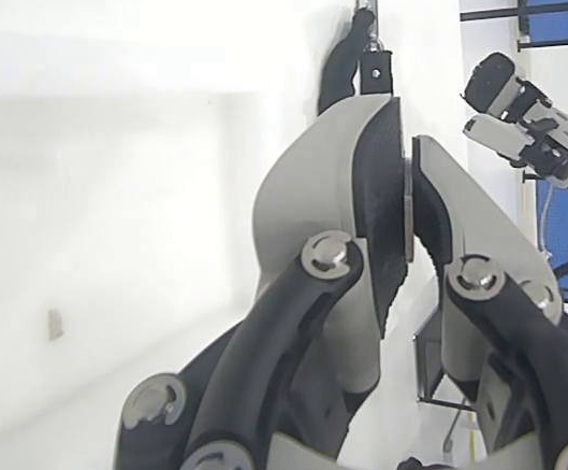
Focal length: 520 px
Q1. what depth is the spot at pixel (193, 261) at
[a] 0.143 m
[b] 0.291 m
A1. [b]

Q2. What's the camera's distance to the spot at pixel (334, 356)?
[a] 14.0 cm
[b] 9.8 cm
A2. [b]

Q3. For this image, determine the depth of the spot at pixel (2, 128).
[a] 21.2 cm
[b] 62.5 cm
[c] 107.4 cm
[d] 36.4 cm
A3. [a]

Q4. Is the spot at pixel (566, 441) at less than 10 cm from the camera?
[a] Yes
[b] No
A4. [a]

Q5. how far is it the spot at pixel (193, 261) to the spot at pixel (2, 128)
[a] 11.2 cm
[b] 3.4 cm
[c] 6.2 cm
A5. [a]

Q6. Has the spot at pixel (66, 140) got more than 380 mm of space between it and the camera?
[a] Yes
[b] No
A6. [b]

